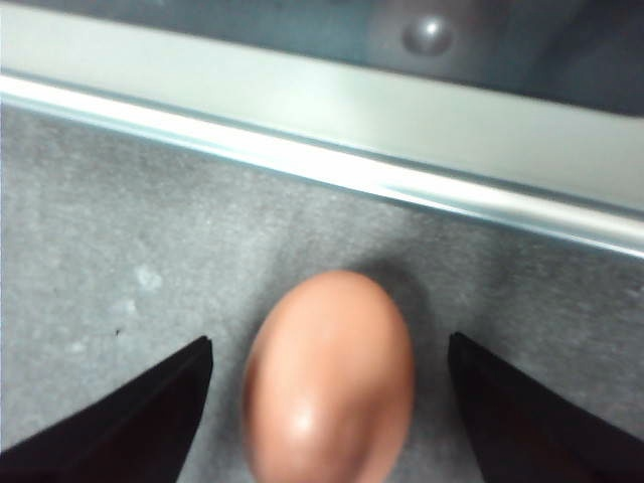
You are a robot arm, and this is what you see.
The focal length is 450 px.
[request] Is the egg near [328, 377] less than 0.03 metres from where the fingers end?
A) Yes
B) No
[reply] A
